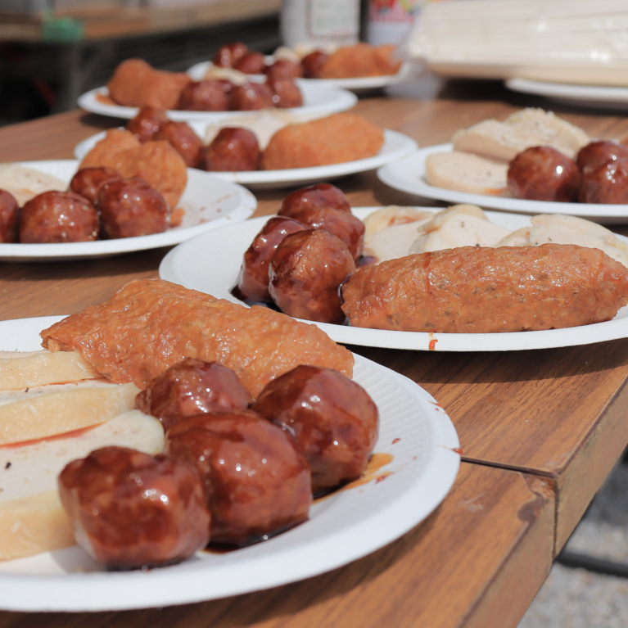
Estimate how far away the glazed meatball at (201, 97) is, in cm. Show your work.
Opposite edges: (179, 98), (228, 98)
Actual size ≈ 2.9 cm
Apparent size = 228 - 179 = 49 px
Focal length ≈ 1560 px
Depth = focal length · actual size / apparent size = 1560 · 2.9 / 49 = 92.3 cm
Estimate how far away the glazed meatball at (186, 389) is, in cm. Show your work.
Opposite edges: (135, 407), (239, 379)
Actual size ≈ 2.9 cm
Apparent size = √((239 - 135)² + (407 - 379)²) = 108 px
Depth = focal length · actual size / apparent size = 1560 · 2.9 / 108 = 41.9 cm
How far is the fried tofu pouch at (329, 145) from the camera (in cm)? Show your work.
Opposite edges: (263, 151), (383, 135)
Actual size ≈ 5.7 cm
Apparent size = √((383 - 263)² + (151 - 135)²) = 121 px
Depth = focal length · actual size / apparent size = 1560 · 5.7 / 121 = 73.5 cm
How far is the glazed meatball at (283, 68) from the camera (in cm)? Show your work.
Opposite edges: (265, 68), (303, 70)
Actual size ≈ 2.6 cm
Apparent size = √((303 - 265)² + (70 - 68)²) = 38 px
Depth = focal length · actual size / apparent size = 1560 · 2.6 / 38 = 106.7 cm
